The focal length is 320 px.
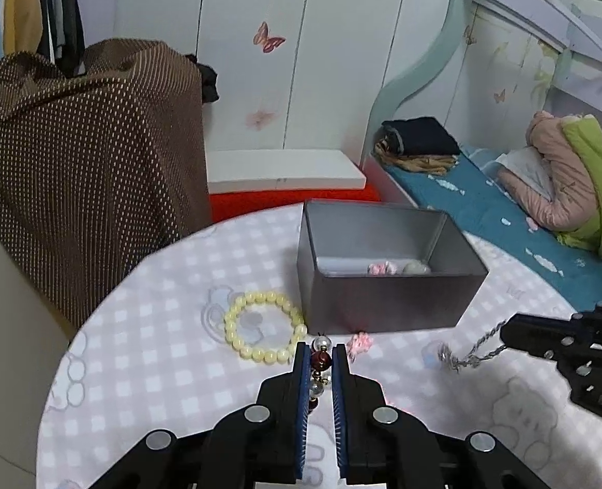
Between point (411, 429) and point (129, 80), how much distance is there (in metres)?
0.610

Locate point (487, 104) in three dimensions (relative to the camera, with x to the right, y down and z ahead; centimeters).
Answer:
(96.3, -76.8, 135.4)

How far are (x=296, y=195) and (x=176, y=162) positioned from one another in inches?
20.21

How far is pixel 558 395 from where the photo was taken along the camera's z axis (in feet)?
0.639

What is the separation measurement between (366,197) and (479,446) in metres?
1.186

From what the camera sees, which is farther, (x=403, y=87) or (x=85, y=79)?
(x=403, y=87)

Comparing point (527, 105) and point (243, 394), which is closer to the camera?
point (243, 394)

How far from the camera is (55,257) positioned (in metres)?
0.604

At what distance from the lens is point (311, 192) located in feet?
3.781

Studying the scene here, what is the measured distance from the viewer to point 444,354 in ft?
0.772

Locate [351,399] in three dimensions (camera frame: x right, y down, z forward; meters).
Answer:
(0.014, 0.044, 0.083)

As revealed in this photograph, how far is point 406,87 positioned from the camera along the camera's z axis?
124.8 cm

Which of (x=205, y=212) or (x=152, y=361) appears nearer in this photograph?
(x=152, y=361)

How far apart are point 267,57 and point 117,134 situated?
856 mm

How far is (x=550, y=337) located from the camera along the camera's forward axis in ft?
0.425

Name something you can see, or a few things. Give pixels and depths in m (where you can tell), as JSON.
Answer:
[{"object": "grey box", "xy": [387, 271]}, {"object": "round table", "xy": [165, 354], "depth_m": 0.214}, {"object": "chain", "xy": [472, 351]}, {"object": "brown dotted cloth", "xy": [82, 157], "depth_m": 0.479}, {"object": "dark red bead bracelet", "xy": [320, 361]}, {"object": "blue sheet", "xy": [501, 209], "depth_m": 1.095}]

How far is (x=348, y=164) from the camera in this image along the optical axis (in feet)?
4.225

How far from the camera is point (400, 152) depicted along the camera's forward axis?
116.7 cm
